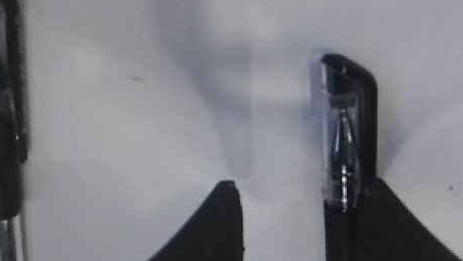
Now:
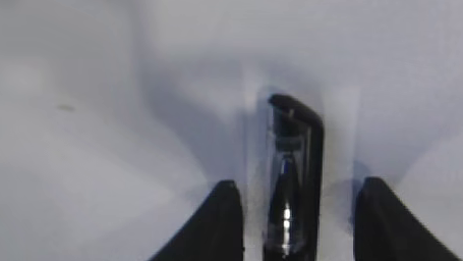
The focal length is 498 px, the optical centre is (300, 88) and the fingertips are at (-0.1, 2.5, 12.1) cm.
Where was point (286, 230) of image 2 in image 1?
[344, 185]
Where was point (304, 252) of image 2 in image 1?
[361, 207]
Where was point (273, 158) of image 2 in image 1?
[328, 116]
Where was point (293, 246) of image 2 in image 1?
[352, 200]
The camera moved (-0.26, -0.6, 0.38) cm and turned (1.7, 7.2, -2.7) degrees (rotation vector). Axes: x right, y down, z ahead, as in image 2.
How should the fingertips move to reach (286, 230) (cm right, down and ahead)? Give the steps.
Same point in image 1: (344, 185)
Lens distortion: small
Corrected for the turn = (344, 185) rotated by (-1.7, -7.2, 2.7) degrees = (276, 201)
Shift in y = 201 - 230 = -29 px
Pixels from centre = 201 - 88 = 113 px
Depth = (focal length * move down - pixels from centre * move ahead) / shift = (498 * (-0.6) - 113 * 0.38) / (-29) = (-298.8 - 42.94) / (-29) = -341.74 / (-29) = 11.8 cm
Right of the camera = (x - centre x) * depth / focal length = (286 - 300) * 11.8 / 498 = -0.3 cm
Down from the camera = (y - centre y) * depth / focal length = (230 - 88) * 11.8 / 498 = 3.4 cm
From the fingertips = (right, down, depth) - fingertips = (-0.3, 3.4, 11.8) - (-0.1, 2.5, 12.1) = (-0.2, 0.9, -0.3) cm
Between the fingers? yes
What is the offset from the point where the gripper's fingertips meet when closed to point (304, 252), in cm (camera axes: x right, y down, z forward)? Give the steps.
Same point in image 1: (361, 207)
Lens distortion: small
Corrected for the turn = (361, 207) rotated by (-1.7, -7.2, 2.7) degrees = (292, 223)
Shift in y = 223 - 252 = -29 px
Pixels from centre = 223 - 88 = 135 px
Depth = (focal length * move down - pixels from centre * move ahead) / shift = (498 * (-0.6) - 135 * 0.38) / (-29) = (-298.8 - 51.3) / (-29) = -350.1 / (-29) = 12.1 cm
Right of the camera = (x - centre x) * depth / focal length = (304 - 300) * 12.1 / 498 = 0.1 cm
Down from the camera = (y - centre y) * depth / focal length = (252 - 88) * 12.1 / 498 = 4.0 cm
From the fingertips = (right, down, depth) - fingertips = (0.1, 4.0, 12.1) - (-0.1, 2.5, 12.1) = (0.2, 1.5, 0.0) cm
Between the fingers? maybe
